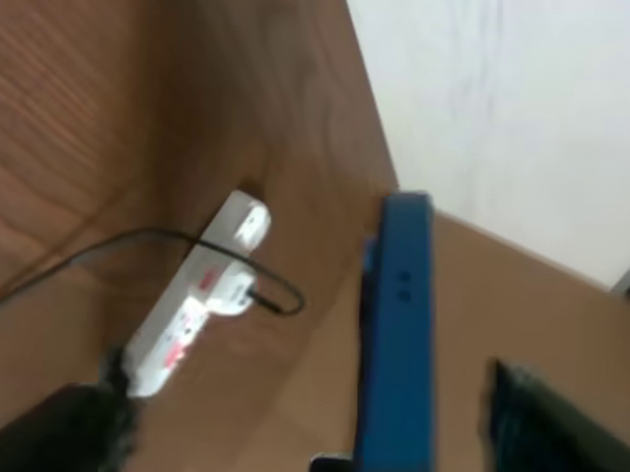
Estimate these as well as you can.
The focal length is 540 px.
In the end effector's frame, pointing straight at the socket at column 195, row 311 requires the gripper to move down.
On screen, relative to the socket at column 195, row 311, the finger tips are lower.
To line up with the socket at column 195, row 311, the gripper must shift left.
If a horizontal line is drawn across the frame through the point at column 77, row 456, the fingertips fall above it.
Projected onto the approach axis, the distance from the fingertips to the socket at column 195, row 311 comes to 32.8 centimetres.
